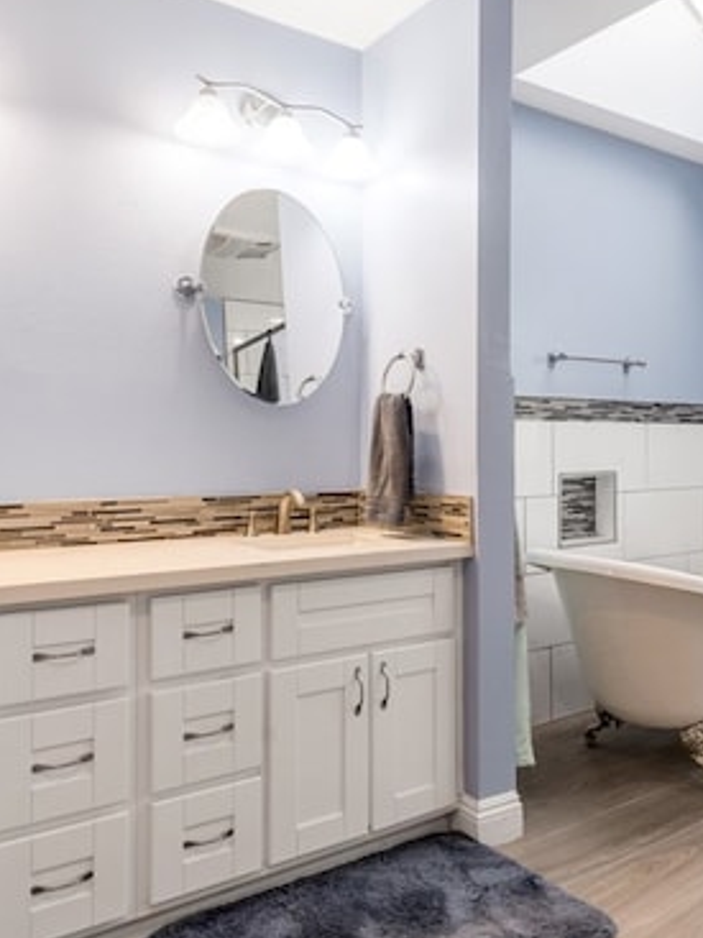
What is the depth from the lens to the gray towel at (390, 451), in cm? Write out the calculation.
Edges: (392, 392), (389, 528)
True size across the line of sight: about 40.7 cm
Apparent size = sqrt((392 - 389)^2 + (528 - 392)^2) = 136 px
Focal length: about 840 px
Depth = focal length * true size / apparent size = 840 * 40.7 / 136 = 251.4 cm
